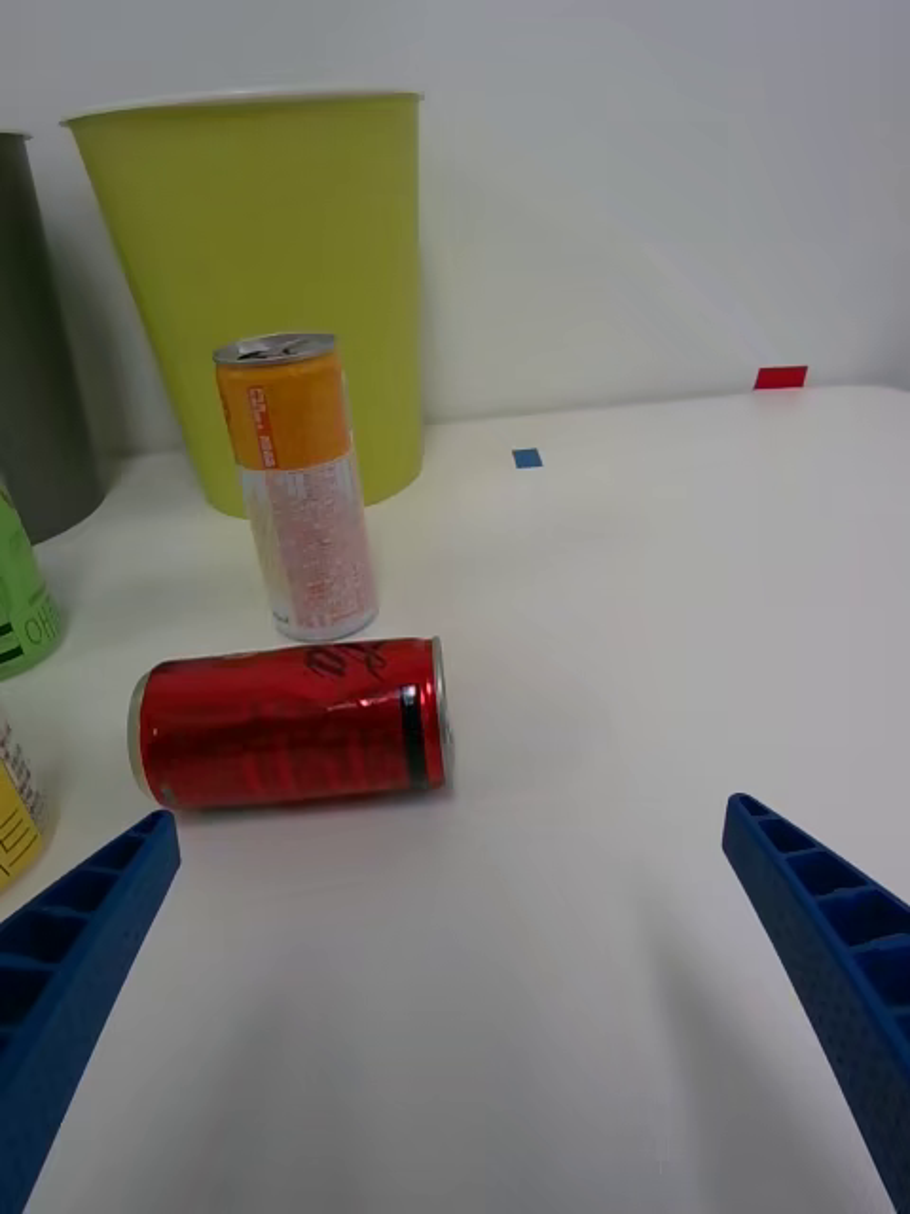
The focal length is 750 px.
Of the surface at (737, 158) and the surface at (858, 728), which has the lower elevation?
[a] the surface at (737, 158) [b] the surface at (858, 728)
b
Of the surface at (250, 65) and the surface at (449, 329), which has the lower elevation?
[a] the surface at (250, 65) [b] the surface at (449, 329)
b
